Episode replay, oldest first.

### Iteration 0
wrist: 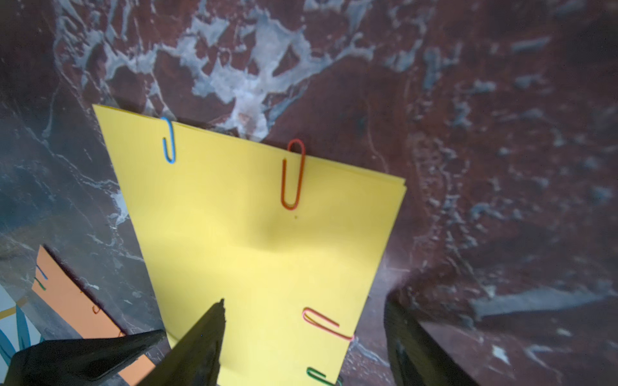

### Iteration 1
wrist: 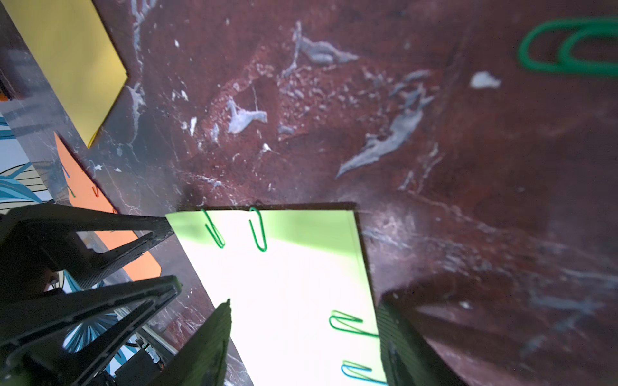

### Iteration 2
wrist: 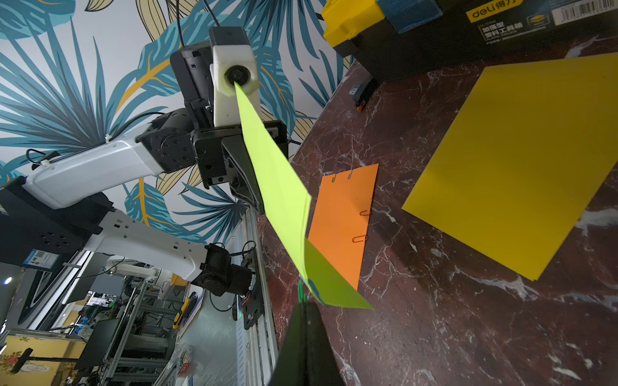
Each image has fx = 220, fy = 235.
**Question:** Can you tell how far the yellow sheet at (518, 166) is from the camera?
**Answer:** 0.226 meters

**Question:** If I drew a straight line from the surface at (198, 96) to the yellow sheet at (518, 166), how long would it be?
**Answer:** 0.366 meters

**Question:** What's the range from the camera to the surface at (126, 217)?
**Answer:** 0.408 meters

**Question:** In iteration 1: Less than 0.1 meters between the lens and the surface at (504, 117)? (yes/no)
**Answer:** yes

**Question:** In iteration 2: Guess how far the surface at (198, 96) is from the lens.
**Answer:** 0.267 meters

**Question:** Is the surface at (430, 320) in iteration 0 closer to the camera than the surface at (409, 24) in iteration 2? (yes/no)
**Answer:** yes

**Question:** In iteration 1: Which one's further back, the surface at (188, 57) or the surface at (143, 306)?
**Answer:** the surface at (143, 306)

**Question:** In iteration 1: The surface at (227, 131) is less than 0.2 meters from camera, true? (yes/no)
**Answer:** yes

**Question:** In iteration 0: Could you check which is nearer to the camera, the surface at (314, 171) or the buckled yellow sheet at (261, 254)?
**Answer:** the surface at (314, 171)

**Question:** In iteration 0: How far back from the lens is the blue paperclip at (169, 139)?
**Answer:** 0.106 meters

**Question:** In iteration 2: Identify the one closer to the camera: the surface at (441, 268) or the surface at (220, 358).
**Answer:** the surface at (441, 268)

